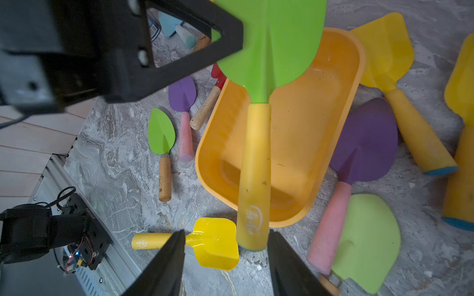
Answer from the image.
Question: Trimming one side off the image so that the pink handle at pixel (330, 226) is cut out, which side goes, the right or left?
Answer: Right.

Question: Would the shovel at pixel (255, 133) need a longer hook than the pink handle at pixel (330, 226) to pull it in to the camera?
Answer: No.

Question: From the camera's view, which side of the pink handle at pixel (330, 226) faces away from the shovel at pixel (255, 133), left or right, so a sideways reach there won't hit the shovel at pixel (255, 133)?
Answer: Right.

